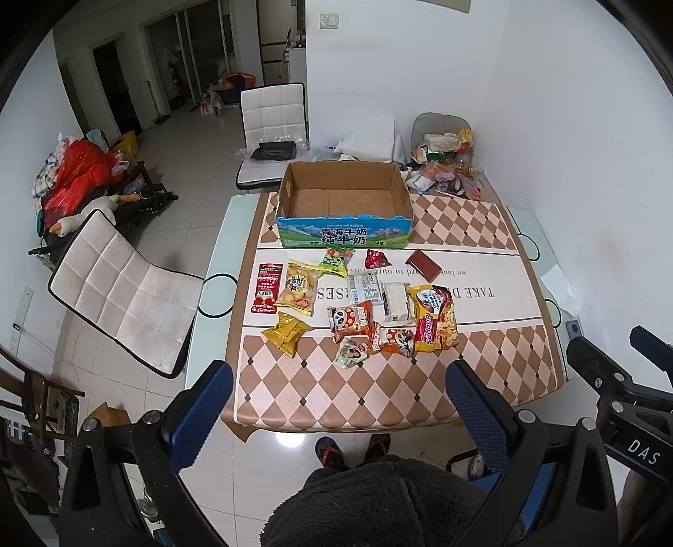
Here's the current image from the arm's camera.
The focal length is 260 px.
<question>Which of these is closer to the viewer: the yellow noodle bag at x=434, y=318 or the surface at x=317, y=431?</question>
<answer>surface at x=317, y=431</answer>
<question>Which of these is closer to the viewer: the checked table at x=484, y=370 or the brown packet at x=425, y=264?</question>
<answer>checked table</answer>
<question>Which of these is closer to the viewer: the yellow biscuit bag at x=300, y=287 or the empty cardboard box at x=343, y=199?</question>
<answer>yellow biscuit bag</answer>
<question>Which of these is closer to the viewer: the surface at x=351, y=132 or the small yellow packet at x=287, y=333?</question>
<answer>small yellow packet at x=287, y=333</answer>
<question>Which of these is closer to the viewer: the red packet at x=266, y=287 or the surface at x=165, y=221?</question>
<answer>red packet at x=266, y=287</answer>
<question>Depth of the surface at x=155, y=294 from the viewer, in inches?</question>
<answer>34</answer>
